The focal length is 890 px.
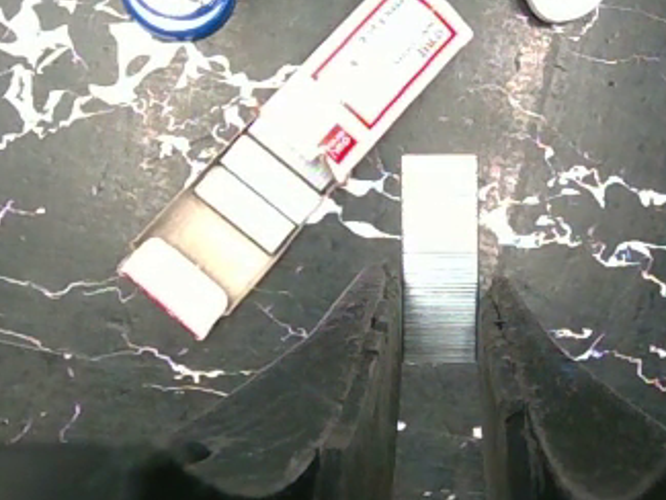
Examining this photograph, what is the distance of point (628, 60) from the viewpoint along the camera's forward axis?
309 millimetres

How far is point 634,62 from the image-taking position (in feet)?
1.014

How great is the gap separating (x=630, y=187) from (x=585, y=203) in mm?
18

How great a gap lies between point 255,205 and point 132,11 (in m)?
0.074

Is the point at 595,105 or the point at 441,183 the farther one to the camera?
the point at 595,105

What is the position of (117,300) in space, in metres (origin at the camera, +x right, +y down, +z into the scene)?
(-0.069, 0.016, 0.304)

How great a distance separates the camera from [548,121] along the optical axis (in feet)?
1.013

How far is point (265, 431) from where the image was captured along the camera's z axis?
0.274 feet

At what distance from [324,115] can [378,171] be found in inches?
1.34

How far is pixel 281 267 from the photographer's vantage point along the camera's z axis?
1.006 ft

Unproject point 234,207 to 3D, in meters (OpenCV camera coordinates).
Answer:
(-0.031, -0.014, 0.296)

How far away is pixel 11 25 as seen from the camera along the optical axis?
0.966ft

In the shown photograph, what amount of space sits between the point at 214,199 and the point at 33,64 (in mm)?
72

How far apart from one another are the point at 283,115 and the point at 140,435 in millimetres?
116

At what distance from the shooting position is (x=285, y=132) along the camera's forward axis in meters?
0.284

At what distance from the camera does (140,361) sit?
12.06 inches

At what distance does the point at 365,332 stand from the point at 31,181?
0.701 ft

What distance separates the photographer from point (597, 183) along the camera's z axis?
312 millimetres

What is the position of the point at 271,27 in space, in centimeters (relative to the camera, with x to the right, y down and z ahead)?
(-2.0, -7.5, 30.0)
